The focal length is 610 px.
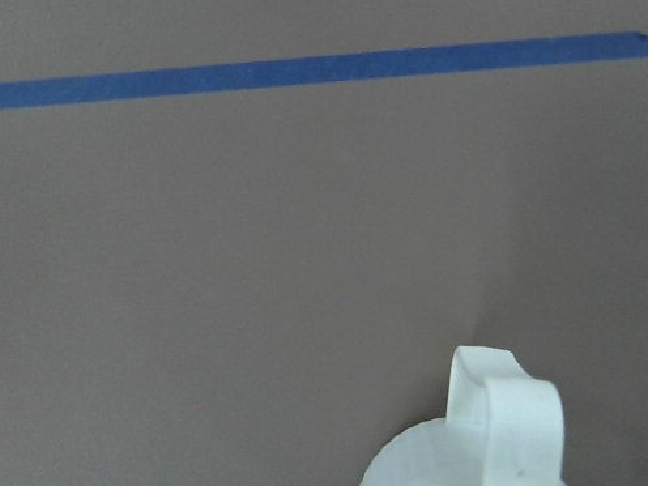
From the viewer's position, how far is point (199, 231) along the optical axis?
23.8 centimetres

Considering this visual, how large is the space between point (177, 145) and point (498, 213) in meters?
0.127

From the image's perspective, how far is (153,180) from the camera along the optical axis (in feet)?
0.787

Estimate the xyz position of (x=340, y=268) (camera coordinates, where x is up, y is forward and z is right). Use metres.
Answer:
(-0.010, 0.235, 0.006)

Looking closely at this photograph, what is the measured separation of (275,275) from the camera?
236 millimetres

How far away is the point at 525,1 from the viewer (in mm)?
231

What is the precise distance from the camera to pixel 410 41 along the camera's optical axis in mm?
234

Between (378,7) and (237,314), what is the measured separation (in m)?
0.130

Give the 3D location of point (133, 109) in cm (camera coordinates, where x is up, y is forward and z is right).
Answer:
(5.2, 24.1, -7.4)

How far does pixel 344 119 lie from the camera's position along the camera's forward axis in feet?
0.772

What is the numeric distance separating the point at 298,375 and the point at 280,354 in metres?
0.011

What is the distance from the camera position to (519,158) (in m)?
0.231

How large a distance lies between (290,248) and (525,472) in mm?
117

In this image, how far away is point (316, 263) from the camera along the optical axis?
23.5 cm

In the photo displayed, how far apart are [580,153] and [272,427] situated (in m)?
0.159

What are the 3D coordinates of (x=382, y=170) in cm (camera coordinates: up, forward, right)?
(2.8, 23.4, 2.2)

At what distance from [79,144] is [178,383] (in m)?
0.101

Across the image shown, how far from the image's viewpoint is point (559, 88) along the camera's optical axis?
9.06 inches
